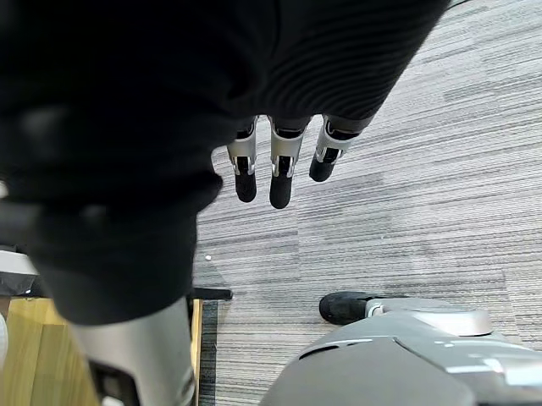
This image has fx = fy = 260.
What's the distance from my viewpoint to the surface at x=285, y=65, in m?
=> approximately 0.055 m
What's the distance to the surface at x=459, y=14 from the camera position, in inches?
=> approximately 24.6 in
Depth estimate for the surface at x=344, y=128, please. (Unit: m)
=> approximately 0.111 m
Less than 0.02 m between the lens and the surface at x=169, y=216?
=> no
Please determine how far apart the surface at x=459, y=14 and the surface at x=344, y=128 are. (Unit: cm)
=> approximately 82.6 cm
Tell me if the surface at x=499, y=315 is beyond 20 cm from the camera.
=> yes
